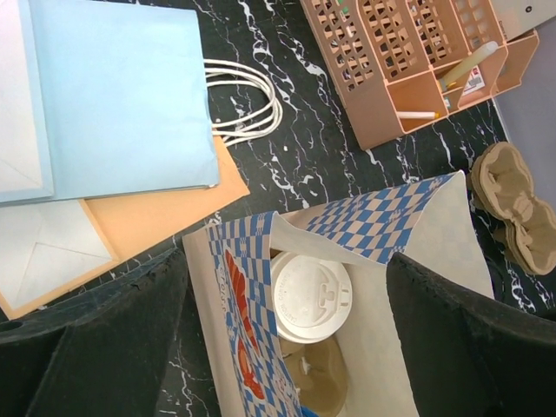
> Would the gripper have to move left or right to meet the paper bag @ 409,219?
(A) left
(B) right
B
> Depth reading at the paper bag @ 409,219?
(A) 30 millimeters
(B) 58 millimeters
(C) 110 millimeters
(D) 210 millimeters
D
